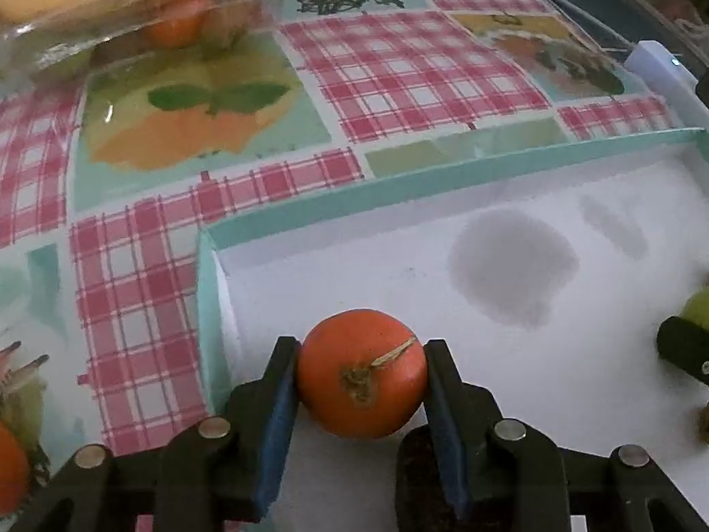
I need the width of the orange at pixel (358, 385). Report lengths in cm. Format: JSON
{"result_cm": 3.3}

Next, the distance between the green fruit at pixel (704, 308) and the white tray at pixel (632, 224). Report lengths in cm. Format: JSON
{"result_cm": 5.9}

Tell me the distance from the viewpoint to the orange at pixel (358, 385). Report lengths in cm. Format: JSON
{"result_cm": 9.6}

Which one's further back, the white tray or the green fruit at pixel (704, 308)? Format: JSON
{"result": "white tray"}

